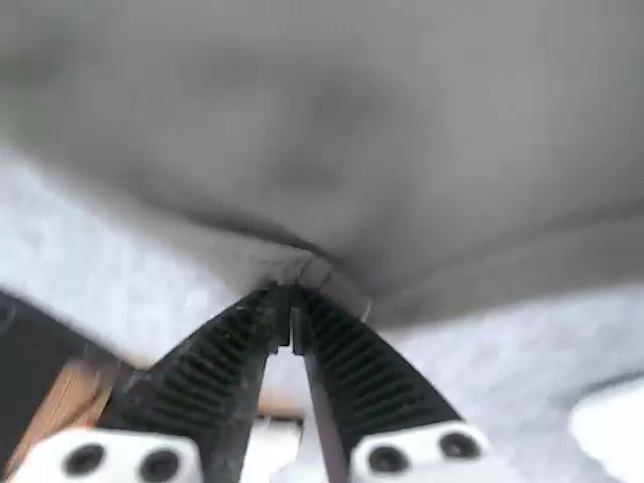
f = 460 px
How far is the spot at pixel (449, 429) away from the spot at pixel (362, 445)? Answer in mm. About 15 millimetres
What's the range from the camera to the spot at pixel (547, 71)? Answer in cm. About 10.5 centimetres
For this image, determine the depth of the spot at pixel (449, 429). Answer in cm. About 7.8 centimetres
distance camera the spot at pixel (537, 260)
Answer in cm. About 14.5 centimetres
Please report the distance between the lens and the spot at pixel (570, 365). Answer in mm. About 189 millimetres
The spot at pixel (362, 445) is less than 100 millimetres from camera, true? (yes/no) Yes
